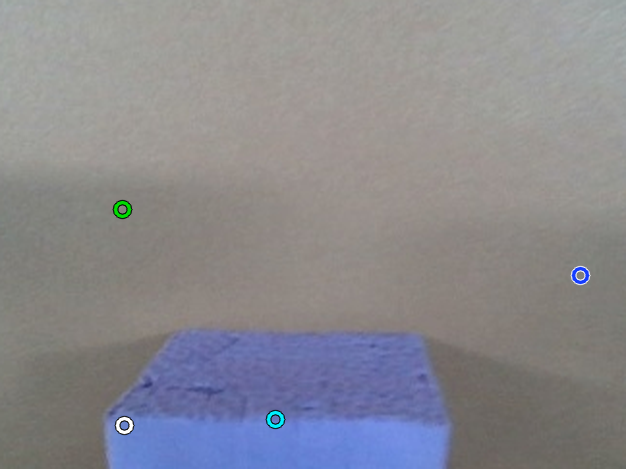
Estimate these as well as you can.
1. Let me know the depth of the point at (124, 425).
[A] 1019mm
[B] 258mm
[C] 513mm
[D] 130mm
[D] 130mm
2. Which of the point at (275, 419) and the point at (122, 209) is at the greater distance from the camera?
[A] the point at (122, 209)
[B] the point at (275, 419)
[A] the point at (122, 209)
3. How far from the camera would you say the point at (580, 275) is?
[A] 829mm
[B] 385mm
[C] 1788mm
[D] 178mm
[D] 178mm
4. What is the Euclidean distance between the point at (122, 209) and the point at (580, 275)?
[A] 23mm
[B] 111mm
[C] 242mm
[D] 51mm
[B] 111mm
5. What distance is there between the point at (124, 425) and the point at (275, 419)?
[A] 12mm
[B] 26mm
[B] 26mm
